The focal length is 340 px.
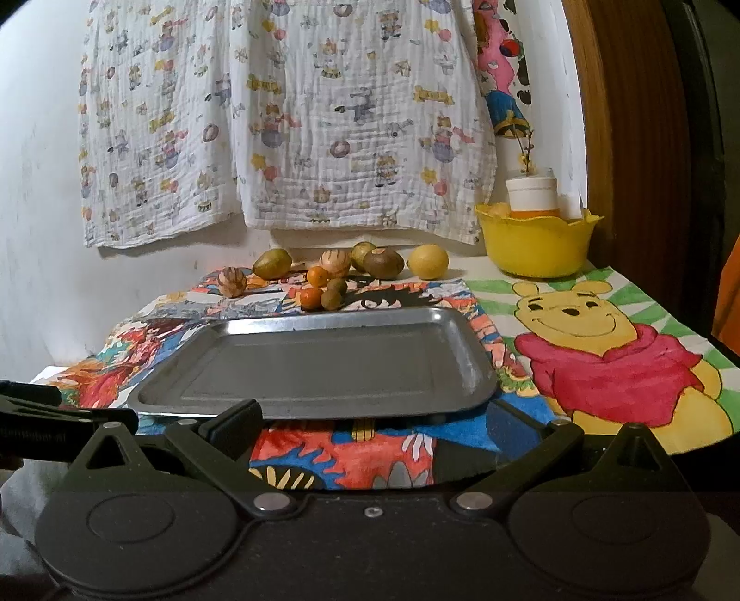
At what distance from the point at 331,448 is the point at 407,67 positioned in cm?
60.1

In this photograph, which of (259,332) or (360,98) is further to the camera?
(360,98)

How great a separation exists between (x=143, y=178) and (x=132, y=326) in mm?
414

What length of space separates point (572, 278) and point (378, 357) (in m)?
0.352

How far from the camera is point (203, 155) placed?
0.565 meters

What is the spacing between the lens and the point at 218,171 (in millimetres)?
581

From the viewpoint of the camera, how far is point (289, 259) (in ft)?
2.020

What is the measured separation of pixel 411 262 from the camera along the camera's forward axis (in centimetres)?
53.0

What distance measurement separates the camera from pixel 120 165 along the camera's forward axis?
58.8 cm

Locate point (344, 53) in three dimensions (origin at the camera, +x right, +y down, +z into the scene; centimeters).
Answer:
(-5.4, -48.0, 48.9)

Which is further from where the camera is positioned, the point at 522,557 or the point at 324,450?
the point at 324,450

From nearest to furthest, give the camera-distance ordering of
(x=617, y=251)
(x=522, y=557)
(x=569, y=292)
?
1. (x=522, y=557)
2. (x=569, y=292)
3. (x=617, y=251)

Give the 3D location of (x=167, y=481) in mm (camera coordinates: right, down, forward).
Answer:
(-42, 33, 55)

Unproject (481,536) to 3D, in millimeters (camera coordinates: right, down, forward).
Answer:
(17, 35, 46)

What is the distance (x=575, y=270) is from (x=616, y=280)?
68mm

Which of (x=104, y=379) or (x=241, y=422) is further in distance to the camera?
(x=104, y=379)

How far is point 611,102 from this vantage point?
374mm

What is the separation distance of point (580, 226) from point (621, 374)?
25.1cm

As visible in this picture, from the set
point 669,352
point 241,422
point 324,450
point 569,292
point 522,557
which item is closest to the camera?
point 522,557

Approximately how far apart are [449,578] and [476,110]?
2.048 ft

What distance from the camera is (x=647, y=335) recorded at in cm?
28.9

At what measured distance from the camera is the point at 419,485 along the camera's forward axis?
0.171 m

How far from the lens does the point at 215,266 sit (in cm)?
69.2
